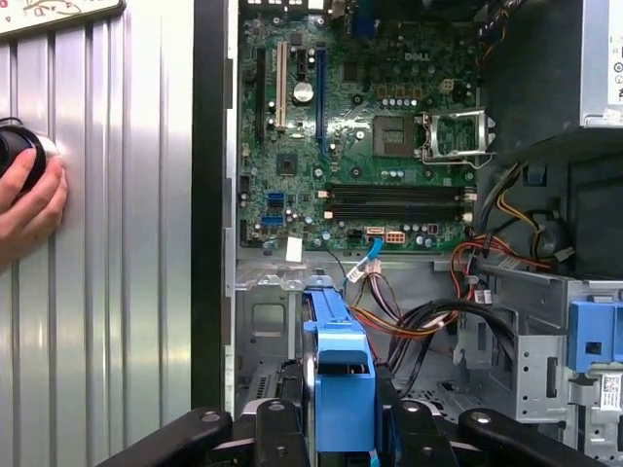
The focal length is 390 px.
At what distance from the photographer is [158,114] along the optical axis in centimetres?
41.6

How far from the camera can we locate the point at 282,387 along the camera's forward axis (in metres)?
0.131

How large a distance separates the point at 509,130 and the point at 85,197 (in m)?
0.440

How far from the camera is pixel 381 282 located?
16.27 inches

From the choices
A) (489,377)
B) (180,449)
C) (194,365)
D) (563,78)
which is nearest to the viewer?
(180,449)

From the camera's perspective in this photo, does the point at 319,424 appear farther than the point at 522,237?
No

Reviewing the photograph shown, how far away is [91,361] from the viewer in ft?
1.383

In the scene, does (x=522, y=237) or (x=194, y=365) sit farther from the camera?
(x=522, y=237)

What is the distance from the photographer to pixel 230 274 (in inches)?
9.98

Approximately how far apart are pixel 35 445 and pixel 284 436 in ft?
1.565

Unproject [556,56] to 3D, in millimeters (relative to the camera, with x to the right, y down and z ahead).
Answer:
(186, -137, 288)

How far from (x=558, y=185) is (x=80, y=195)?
0.524 metres

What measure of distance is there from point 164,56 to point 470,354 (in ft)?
1.445

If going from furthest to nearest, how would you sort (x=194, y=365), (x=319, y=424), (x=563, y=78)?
(x=563, y=78) → (x=194, y=365) → (x=319, y=424)

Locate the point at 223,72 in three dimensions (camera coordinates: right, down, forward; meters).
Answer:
(-0.056, -0.105, 0.242)

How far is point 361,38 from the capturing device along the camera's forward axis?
0.403m

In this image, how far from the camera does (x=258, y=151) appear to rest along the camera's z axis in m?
0.403

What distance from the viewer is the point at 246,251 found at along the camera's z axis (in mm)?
411

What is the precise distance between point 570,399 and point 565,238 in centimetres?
20.5

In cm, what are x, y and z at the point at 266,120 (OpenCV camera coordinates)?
(-4.7, -12.3, 40.1)

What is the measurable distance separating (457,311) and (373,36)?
0.297 meters

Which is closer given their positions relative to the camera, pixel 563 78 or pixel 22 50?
pixel 563 78

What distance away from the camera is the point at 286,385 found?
132 millimetres
